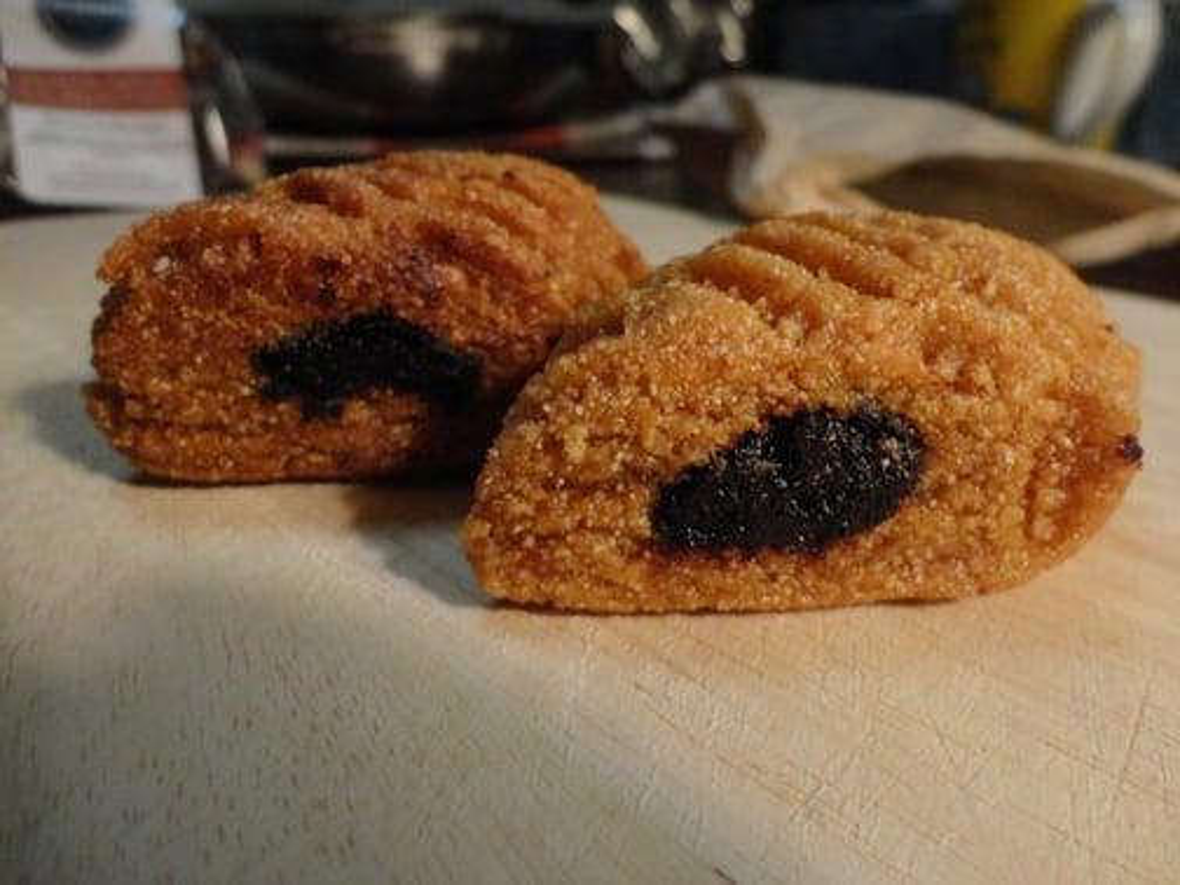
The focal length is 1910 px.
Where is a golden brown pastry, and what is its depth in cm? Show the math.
Position in the image: (815, 429)
Endpoints: (478, 495), (1139, 368)
Span in pixels = √((1139 - 478)² + (495 - 368)²) = 673 px
True span ≈ 6.0 cm
Depth = focal length · true span / span in pixels = 1910 · 6.0 / 673 = 17.0 cm
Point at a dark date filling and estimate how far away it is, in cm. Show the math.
Position in the image: (794, 483)
Endpoints: (654, 525), (923, 446)
Span in pixels = √((923 - 654)² + (525 - 446)²) = 280 px
True span ≈ 2.5 cm
Depth = focal length · true span / span in pixels = 1910 · 2.5 / 280 = 17.1 cm
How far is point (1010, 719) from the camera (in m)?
0.159
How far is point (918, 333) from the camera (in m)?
0.170
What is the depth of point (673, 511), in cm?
17.1
